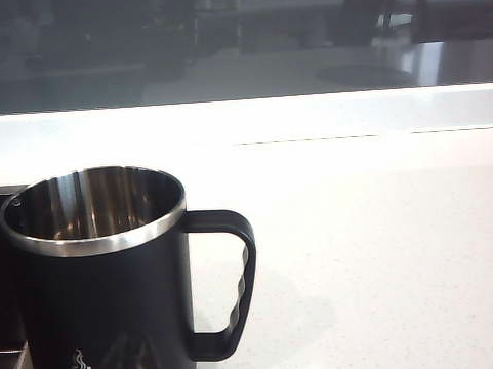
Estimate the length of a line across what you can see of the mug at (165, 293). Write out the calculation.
Physical span ≈ 10.8 cm
Opposite edges: (17, 293), (252, 293)
Apparent span = 252 − 17 = 235 px
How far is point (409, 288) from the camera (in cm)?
31.9
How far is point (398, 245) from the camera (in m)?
0.370
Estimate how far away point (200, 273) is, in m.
0.351
